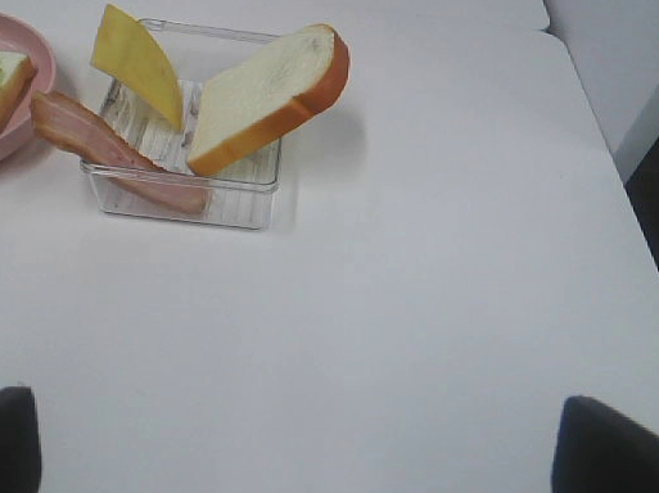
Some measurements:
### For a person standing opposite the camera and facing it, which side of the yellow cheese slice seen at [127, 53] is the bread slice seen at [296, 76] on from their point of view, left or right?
Left.

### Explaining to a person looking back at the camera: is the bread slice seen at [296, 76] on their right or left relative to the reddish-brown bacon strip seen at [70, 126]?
Left.

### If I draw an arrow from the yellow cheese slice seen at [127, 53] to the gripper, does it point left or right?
Right.

